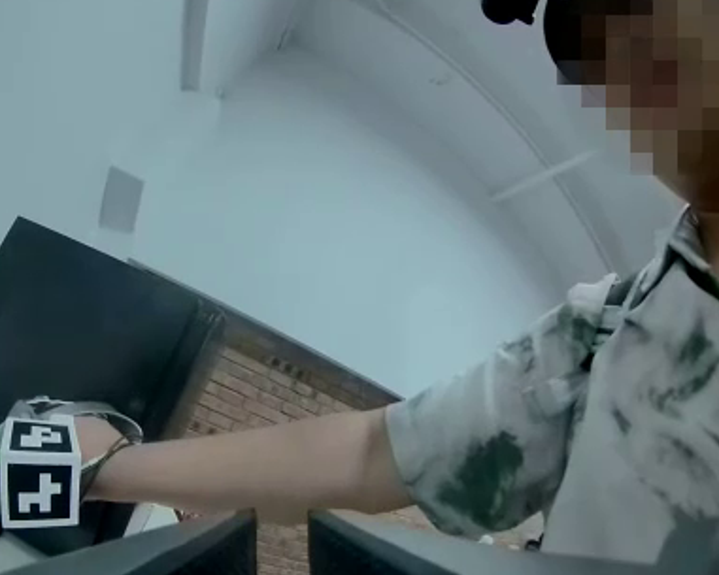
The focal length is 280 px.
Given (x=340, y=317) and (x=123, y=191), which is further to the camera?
(x=340, y=317)

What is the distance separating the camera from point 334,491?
19.9cm

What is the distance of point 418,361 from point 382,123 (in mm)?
1452

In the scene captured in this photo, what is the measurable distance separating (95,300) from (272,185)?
1.13 m

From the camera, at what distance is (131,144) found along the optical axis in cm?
83.0

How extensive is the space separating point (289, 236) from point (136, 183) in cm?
65.5

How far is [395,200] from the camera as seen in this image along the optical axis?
168.4 centimetres

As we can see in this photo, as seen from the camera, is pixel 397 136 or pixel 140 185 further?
pixel 397 136

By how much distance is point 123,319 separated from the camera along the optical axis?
290 millimetres

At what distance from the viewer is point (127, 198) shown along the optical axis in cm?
81.9

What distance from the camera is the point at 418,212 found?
5.783 feet

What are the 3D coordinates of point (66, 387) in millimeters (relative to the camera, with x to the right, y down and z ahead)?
(-373, 108, 229)

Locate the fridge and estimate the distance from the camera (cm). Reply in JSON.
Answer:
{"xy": [68, 372], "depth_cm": 23.6}

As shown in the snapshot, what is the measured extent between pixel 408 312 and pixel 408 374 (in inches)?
12.82

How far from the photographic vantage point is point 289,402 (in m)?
1.21

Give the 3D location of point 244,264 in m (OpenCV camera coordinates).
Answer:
(-0.466, -0.108, 1.131)

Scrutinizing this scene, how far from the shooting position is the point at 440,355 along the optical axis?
1.61m

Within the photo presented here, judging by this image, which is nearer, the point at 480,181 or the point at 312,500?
the point at 312,500
